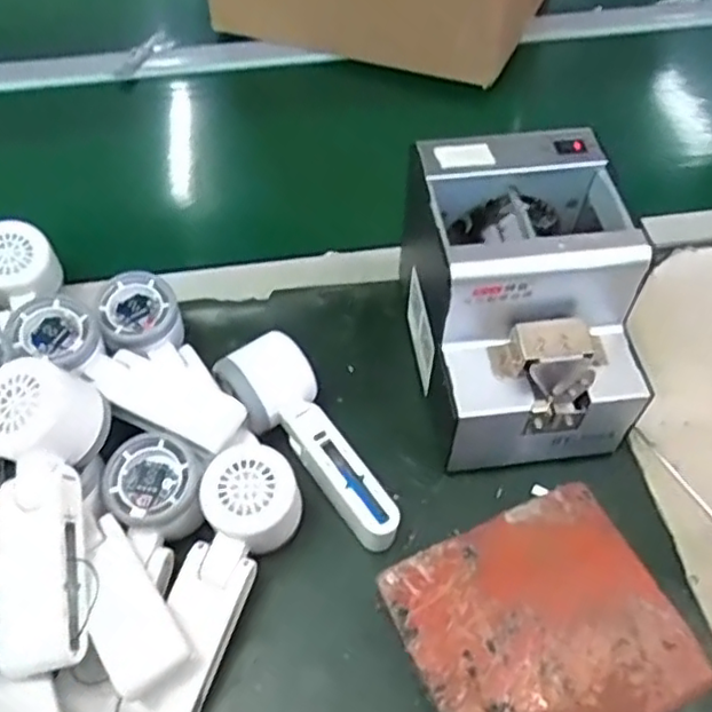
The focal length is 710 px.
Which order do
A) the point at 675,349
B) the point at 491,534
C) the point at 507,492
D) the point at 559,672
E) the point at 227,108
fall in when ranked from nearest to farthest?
1. the point at 559,672
2. the point at 491,534
3. the point at 507,492
4. the point at 675,349
5. the point at 227,108

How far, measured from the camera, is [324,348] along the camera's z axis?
0.555 metres

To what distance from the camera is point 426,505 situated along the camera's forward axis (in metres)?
0.489

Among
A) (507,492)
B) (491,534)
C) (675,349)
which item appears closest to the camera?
(491,534)

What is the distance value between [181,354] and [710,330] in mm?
411

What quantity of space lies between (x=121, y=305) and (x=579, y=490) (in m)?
0.340

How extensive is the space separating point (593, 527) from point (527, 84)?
72.8cm

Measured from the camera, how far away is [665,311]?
56.4 centimetres

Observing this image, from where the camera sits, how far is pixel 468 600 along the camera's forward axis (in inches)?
15.94

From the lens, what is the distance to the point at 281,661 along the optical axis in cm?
41.7

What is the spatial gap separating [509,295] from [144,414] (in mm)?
245

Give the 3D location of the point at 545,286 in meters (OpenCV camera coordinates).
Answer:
(0.116, -0.042, 0.434)

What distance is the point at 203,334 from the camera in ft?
1.816

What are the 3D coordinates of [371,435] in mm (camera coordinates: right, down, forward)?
(11, 58, 519)

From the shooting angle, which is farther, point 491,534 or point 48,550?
point 491,534

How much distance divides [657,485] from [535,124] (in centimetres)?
72.9

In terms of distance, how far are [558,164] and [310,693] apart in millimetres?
360

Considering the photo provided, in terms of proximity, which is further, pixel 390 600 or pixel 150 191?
pixel 150 191

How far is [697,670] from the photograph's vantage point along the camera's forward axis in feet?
1.250

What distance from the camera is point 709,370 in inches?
21.51

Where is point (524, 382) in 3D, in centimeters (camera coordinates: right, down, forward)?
(10.5, 1.7, 44.0)

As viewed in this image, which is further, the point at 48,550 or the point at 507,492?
the point at 507,492

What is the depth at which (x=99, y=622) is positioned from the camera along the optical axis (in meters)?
0.379
